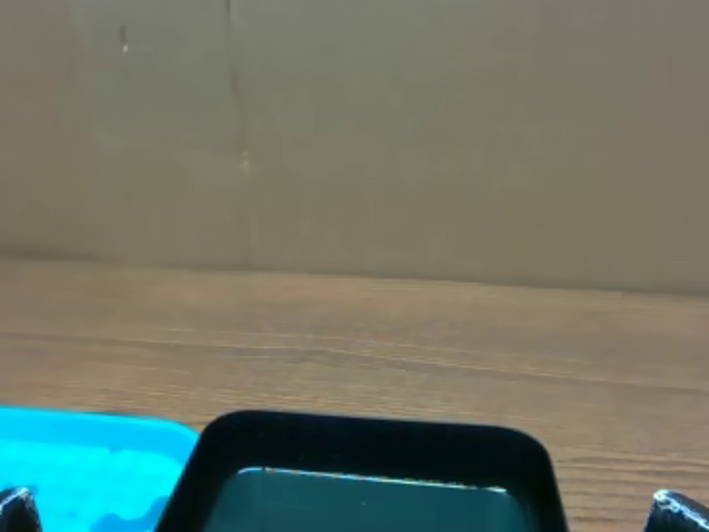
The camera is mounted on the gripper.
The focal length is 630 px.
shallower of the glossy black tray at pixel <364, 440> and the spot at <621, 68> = glossy black tray at pixel <364, 440>
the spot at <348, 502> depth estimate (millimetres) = 342
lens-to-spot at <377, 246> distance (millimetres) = 632
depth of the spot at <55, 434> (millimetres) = 392
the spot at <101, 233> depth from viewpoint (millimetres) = 662
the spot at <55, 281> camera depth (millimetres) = 626
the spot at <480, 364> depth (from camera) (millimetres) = 486
